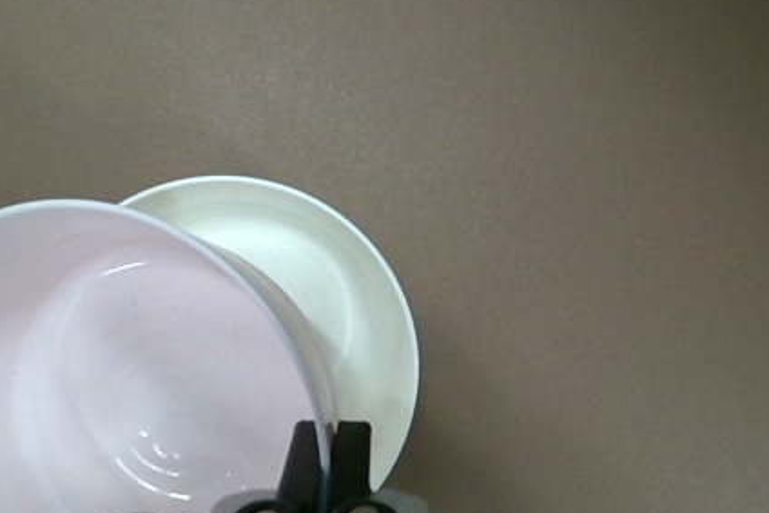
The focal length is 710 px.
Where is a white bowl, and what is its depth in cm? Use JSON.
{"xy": [336, 298], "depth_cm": 24.2}
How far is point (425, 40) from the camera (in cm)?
26.4
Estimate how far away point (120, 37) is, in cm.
25.5
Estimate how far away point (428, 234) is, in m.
0.261
